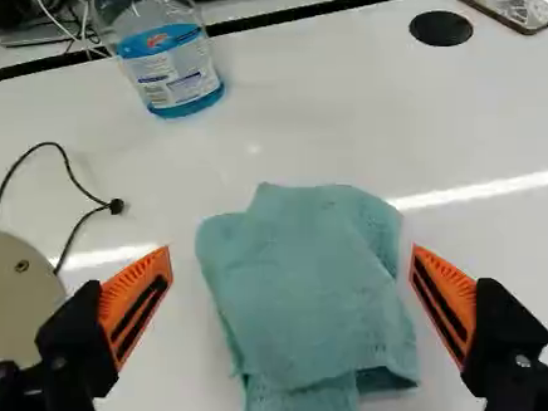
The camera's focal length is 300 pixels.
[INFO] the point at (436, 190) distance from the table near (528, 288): 11.6 cm
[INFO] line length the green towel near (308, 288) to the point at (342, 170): 16.5 cm
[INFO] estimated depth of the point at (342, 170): 33.8 cm
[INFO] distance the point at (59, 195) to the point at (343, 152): 34.2 cm
